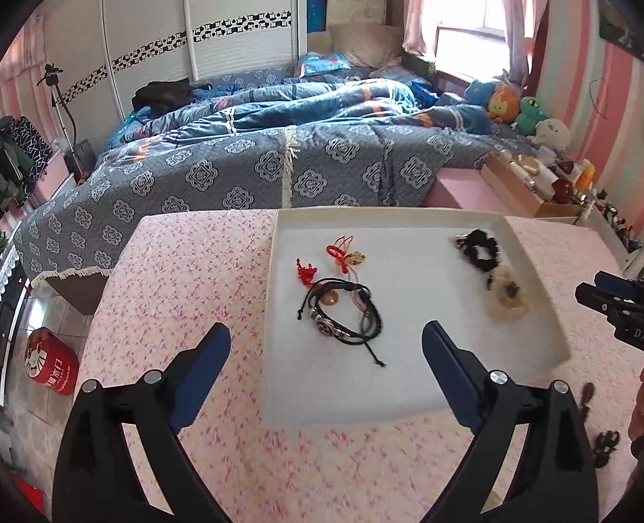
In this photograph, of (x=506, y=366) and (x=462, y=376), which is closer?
(x=462, y=376)

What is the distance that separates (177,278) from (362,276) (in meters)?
0.223

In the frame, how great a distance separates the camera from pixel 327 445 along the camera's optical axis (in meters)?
0.172

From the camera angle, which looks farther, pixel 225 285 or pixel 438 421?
pixel 225 285

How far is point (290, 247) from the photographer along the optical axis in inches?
11.96

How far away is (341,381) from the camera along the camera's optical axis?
209 millimetres

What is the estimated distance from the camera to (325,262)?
0.956 ft

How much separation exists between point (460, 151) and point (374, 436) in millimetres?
708

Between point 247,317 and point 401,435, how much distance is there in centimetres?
18.8

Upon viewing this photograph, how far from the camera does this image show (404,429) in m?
0.179

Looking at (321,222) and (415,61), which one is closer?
(321,222)

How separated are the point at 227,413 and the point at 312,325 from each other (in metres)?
0.120

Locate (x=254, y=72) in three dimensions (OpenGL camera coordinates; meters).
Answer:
(-0.577, 1.607, -1.670)

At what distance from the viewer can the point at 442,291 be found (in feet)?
0.876

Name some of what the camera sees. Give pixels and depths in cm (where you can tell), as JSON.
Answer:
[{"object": "black cord bracelet", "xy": [345, 318]}, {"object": "black scrunchie", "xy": [481, 251], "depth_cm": 30.2}, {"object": "white tray", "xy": [387, 211], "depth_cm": 30.9}, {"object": "cream scrunchie", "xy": [506, 296], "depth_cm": 24.3}, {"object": "red bag", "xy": [51, 362]}, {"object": "bed", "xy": [263, 167], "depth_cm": 55.9}]

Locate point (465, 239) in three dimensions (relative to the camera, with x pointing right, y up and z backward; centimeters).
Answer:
(19.0, 2.8, -29.8)

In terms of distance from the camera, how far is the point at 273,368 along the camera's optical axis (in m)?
0.215

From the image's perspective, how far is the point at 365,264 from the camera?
0.290 m
